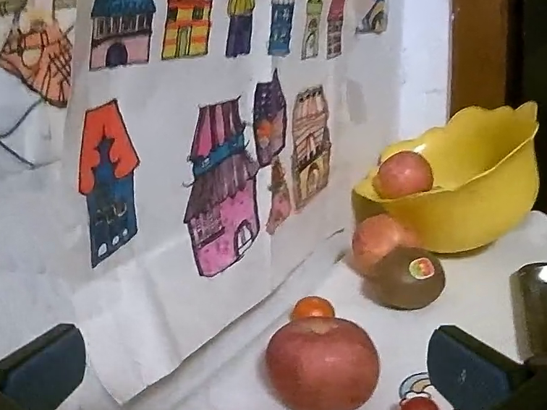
A gripper closing on the big red apple at <322, 368> needs an opening of about 7.3 cm.
Comparing how far the big red apple at <322, 368> and the metal tray at <533, 290> are from the camera, the farther is the metal tray.
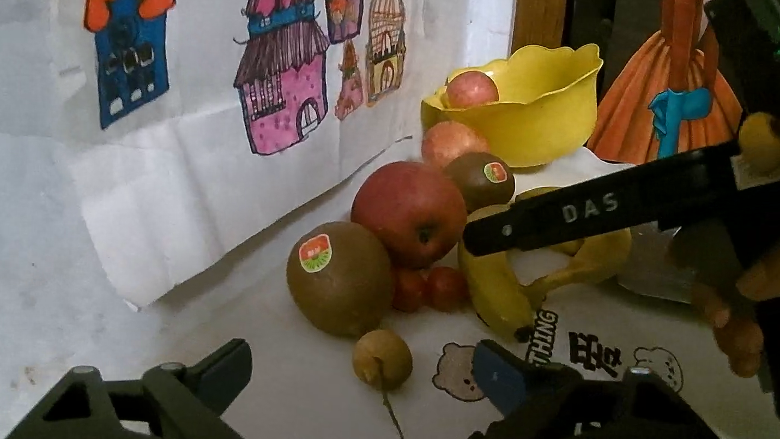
A gripper closing on the small round brown fruit at <382, 355> needs an opening of about 2.9 cm.
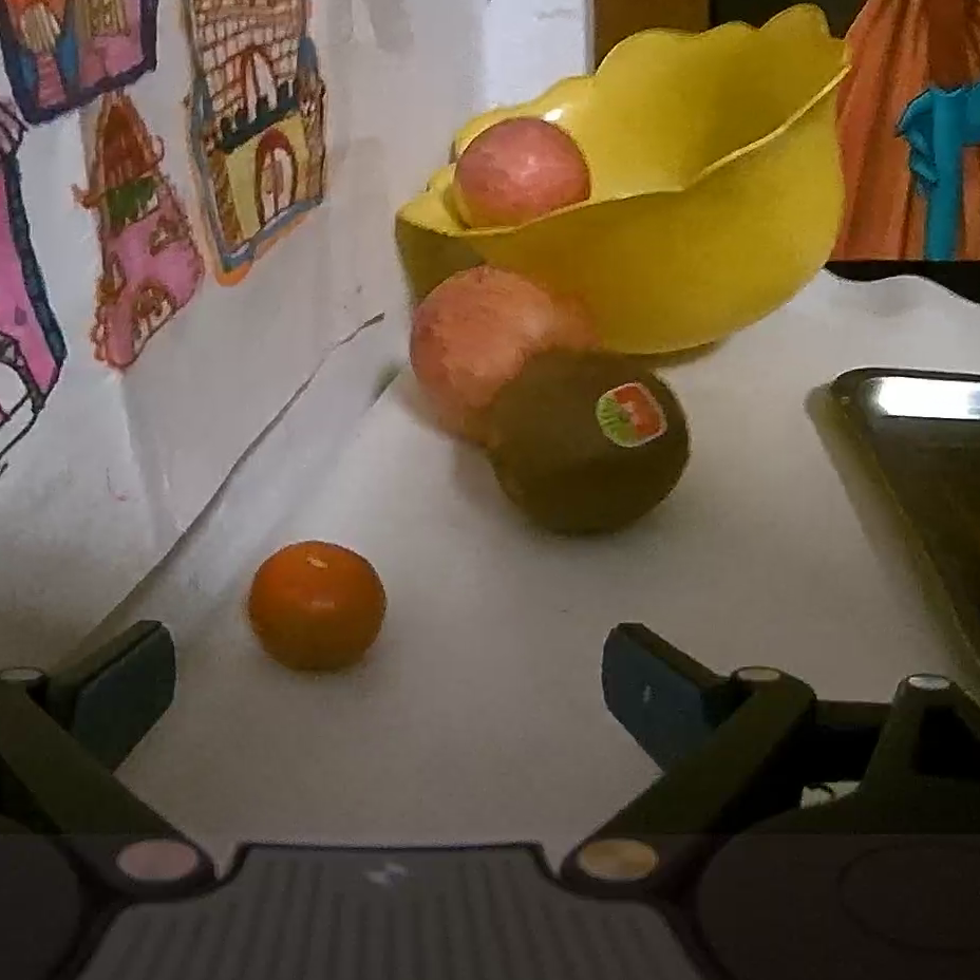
A gripper closing on the glossy small orange at <315, 604> needs an opening of about 3.4 cm.
